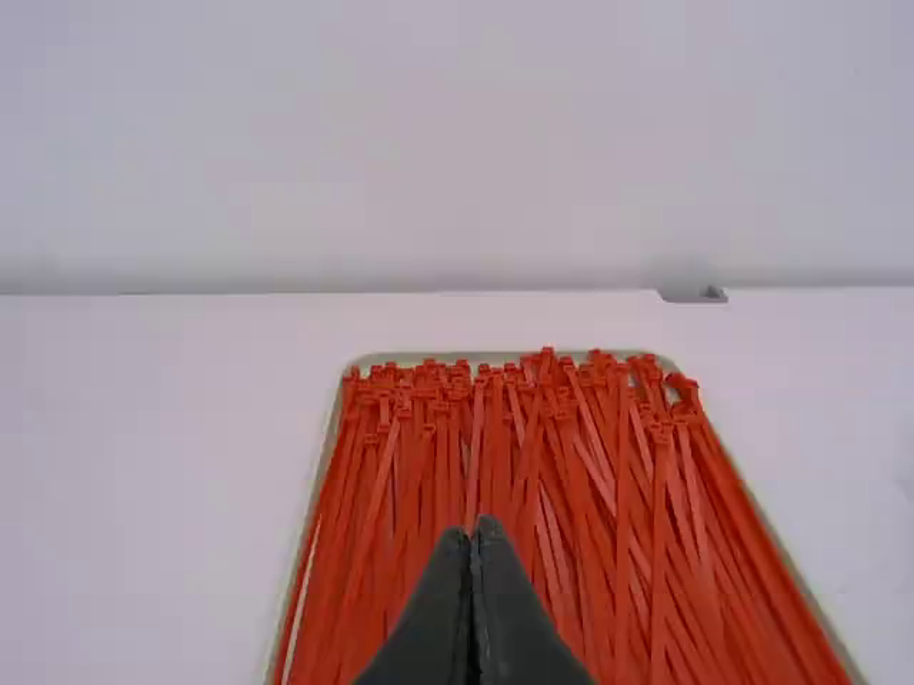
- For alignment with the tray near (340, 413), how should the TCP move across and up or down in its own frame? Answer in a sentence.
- To center the tray near (340, 413) on the tool axis, the gripper moves 91 millimeters to the left and 142 millimeters down.
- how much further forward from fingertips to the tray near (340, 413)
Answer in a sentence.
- The forward distance from the fingertips along the gripper's pointing direction to the tray near (340, 413) is 264 millimeters.
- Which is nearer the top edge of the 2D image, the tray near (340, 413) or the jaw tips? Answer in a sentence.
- The tray near (340, 413) is nearer the top of the 2D image than the jaw tips.
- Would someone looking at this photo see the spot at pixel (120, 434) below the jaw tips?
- No.
